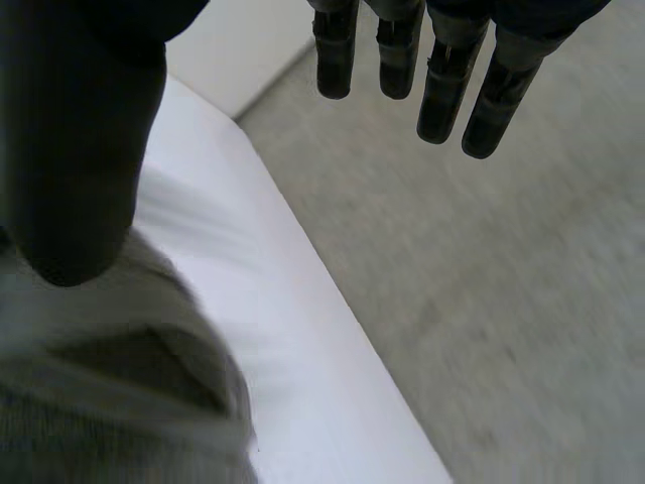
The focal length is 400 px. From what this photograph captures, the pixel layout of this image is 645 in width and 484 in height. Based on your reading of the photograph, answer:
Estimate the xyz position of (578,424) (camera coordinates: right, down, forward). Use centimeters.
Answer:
(32.7, 23.3, 49.5)

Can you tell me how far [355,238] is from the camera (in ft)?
2.310

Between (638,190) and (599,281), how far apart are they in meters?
0.131

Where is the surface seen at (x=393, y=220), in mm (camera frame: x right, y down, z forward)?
(127, -31, 676)

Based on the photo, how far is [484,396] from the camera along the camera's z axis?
1.812ft

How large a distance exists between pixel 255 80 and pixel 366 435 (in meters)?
0.715

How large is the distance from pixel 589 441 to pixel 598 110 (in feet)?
1.452

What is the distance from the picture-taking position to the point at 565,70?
0.590 metres

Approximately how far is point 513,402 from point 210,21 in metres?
0.782

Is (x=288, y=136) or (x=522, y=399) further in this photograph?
(x=288, y=136)

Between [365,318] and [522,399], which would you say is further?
[365,318]

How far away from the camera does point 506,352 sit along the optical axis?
55.1 cm

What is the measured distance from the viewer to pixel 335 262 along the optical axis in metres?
0.711

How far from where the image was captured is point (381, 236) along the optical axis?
680mm

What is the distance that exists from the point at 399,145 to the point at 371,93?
131mm

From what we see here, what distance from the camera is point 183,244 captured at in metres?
0.395

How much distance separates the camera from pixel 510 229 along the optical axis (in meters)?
0.583

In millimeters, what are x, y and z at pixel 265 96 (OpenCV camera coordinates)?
(-120, -319, 888)

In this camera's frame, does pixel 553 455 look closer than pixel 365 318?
Yes

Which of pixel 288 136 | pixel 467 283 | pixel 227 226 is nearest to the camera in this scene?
pixel 227 226

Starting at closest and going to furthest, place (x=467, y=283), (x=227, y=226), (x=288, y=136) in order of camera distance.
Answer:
(x=227, y=226) → (x=467, y=283) → (x=288, y=136)

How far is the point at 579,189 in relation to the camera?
54.9 cm

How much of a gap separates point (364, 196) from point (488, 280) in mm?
254
